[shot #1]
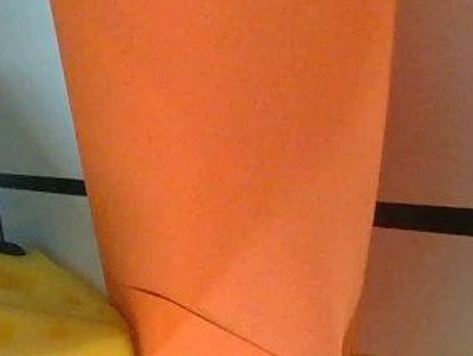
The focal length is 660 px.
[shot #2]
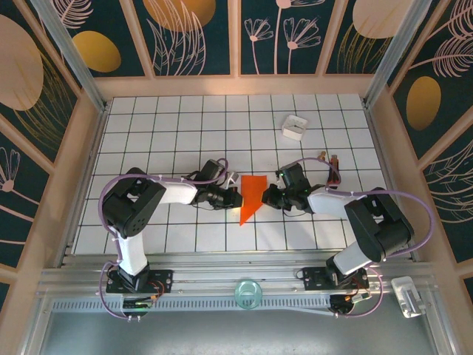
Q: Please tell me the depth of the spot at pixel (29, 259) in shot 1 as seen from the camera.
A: Around 16.8 centimeters.
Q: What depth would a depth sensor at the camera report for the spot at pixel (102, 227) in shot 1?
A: It's 15.2 centimeters away.
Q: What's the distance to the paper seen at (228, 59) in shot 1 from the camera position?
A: That's 11.1 centimeters.
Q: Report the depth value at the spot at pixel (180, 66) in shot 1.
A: It's roughly 12.0 centimeters from the lens.
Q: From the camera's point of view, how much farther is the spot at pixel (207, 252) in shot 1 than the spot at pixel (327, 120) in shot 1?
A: 2.7 centimeters.
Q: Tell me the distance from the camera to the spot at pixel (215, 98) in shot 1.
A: The camera is 11.6 centimeters from the spot at pixel (215, 98) in shot 1.
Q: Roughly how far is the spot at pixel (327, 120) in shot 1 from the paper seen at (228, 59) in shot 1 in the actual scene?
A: The distance is about 2.2 centimeters.
